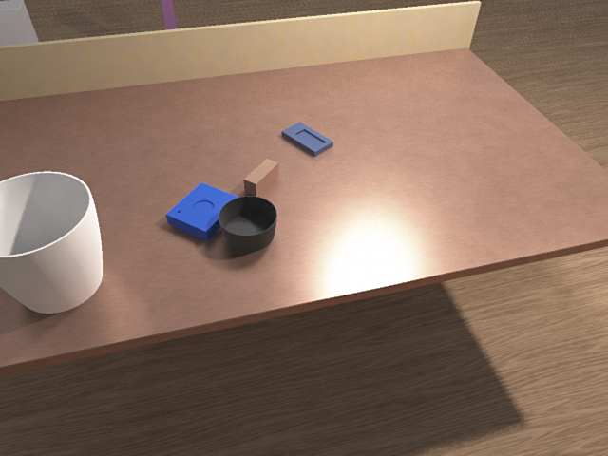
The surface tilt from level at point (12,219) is 81 degrees.
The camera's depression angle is 45 degrees.
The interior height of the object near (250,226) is 5.5 cm.
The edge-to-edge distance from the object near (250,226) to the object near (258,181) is 6.9 cm.
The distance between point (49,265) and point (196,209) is 39.4 cm.
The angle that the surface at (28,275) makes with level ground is 83 degrees.
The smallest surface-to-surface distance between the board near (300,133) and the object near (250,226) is 29.2 cm.
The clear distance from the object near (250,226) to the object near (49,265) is 25.8 cm.
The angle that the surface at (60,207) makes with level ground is 81 degrees.
